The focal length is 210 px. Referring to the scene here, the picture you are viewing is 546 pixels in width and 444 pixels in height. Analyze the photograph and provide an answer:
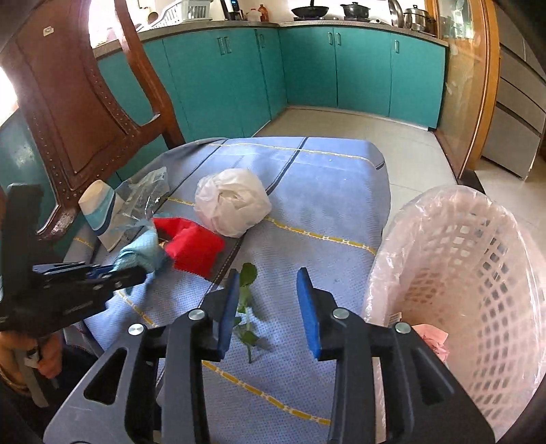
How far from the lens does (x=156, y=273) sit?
20.9cm

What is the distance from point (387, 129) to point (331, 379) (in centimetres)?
159.2

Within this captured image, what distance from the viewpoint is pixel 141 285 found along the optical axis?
0.200m

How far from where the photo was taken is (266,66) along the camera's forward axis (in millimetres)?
1139

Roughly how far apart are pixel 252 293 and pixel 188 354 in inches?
4.92

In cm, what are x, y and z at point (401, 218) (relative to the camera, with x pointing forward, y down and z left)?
(14.5, -0.3, -10.5)

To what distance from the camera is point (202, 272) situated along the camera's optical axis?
16.9 centimetres

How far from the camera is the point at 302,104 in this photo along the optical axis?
5.073 ft

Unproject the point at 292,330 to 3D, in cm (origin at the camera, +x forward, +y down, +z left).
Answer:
(14.9, 8.5, -1.7)

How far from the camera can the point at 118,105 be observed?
0.265 meters

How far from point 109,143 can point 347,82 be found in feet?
5.236

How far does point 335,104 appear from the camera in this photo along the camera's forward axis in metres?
1.435

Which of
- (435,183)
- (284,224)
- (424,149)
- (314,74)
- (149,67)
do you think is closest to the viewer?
(284,224)

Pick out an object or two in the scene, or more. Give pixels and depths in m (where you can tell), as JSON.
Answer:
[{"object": "green leafy stem", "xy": [247, 301], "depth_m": 0.173}, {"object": "crumpled white plastic bag", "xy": [232, 202], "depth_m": 0.192}, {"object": "white mesh bin", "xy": [471, 287]}]

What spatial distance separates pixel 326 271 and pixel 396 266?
0.073 metres

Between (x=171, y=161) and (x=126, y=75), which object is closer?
(x=171, y=161)

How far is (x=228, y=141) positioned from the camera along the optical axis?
40.0 cm

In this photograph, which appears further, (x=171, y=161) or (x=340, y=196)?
(x=171, y=161)
